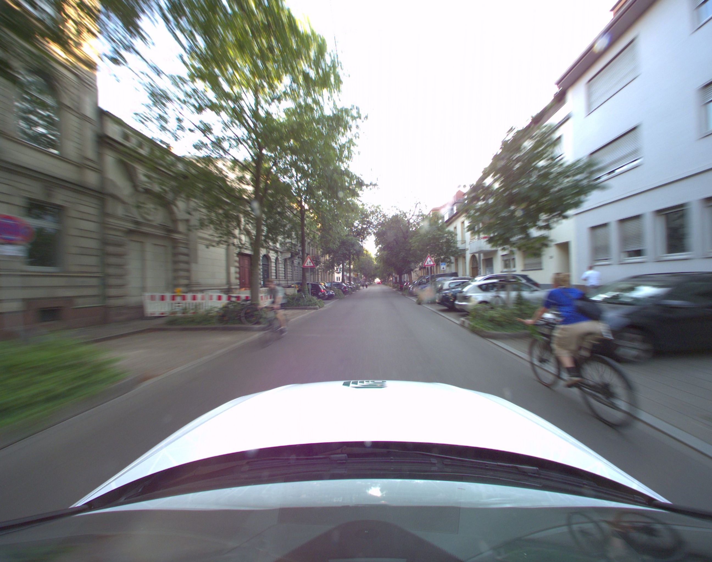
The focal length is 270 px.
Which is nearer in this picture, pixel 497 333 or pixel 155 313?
pixel 497 333

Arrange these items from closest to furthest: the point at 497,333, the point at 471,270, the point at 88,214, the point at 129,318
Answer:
the point at 497,333
the point at 88,214
the point at 129,318
the point at 471,270

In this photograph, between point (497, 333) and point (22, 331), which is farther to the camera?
point (497, 333)

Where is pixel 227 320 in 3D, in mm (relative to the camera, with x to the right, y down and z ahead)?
(-4751, 1448, 9464)

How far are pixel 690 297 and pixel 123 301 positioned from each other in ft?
54.3

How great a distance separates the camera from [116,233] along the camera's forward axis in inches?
411

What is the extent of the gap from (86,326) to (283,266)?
2006 cm

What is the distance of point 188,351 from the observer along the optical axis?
20.9 ft

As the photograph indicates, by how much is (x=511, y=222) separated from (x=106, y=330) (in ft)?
42.1

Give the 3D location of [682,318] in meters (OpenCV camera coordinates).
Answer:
(5.45, 0.65, 4.52)

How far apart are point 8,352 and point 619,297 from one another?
11.2 m

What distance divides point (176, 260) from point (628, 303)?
16786mm

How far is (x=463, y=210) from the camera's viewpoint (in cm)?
870

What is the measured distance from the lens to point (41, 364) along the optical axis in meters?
3.22

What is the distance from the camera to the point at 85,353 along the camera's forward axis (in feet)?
12.2

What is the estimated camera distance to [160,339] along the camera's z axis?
7.72 meters

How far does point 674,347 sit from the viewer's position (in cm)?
456

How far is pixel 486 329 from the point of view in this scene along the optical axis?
7217 millimetres

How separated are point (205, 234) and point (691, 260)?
2099cm

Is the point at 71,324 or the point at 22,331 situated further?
the point at 71,324

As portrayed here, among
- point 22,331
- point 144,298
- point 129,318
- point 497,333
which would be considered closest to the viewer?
point 22,331

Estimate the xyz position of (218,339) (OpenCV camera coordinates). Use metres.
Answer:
(-4.07, 1.71, 7.64)

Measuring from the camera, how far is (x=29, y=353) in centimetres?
332
